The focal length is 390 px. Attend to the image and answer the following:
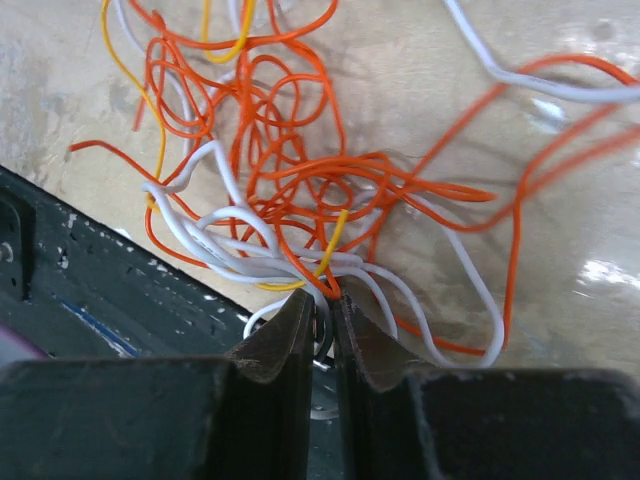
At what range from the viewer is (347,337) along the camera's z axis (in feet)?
0.31

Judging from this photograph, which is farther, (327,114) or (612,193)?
(327,114)

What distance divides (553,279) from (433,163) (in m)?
0.05

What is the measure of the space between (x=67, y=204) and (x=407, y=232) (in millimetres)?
209

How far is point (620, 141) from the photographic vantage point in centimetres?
10.1

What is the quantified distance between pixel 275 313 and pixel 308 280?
0.048 ft

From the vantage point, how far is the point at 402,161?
130 millimetres

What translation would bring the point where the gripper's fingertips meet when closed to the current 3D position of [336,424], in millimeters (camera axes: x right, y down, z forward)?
(5, 57, 14)

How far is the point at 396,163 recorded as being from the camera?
0.13 meters

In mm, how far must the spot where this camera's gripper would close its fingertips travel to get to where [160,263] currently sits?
98

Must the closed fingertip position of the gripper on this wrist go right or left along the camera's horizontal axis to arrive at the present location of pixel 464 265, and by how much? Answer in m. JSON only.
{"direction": "right", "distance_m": 0.046}

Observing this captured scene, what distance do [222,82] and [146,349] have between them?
15.0 cm

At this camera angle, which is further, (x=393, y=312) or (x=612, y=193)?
(x=393, y=312)

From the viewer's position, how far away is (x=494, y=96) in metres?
0.11

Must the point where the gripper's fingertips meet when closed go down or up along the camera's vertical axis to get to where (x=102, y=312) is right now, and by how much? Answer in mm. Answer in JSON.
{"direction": "down", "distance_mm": 22}

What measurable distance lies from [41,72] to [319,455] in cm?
24.9

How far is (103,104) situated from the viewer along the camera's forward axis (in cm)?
19.7

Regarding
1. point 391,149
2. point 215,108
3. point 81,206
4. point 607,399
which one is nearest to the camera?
point 607,399

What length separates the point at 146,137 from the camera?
18.7 centimetres

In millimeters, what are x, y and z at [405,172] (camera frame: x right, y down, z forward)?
(26, -24, 130)

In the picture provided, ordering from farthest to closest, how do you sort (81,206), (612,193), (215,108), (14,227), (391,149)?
(14,227), (81,206), (215,108), (391,149), (612,193)

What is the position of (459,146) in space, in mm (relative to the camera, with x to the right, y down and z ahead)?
(40, -31, 120)

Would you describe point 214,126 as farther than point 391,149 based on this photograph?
Yes

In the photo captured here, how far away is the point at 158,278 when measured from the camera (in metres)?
0.20

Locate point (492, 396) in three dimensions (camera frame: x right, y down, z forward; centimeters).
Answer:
(1.4, 1.3, 3.3)

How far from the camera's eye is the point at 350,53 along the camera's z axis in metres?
0.13

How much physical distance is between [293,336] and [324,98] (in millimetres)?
85
